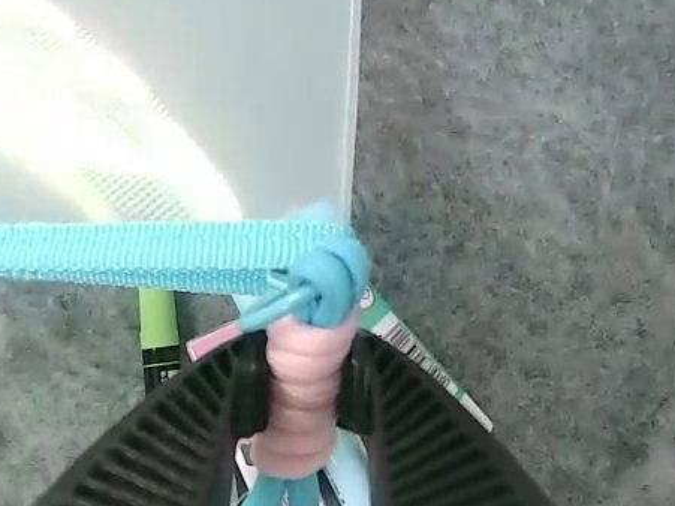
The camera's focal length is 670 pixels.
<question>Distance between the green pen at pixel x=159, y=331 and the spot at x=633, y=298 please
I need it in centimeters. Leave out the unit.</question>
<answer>13.9</answer>
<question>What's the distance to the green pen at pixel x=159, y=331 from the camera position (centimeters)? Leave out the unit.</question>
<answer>18.7</answer>
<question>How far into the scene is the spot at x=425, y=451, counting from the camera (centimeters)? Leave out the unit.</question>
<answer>9.9</answer>
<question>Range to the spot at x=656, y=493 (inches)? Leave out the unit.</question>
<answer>7.6</answer>
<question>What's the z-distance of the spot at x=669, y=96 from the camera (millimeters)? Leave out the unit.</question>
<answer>211</answer>
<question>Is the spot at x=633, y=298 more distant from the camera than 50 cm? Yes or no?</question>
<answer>No</answer>
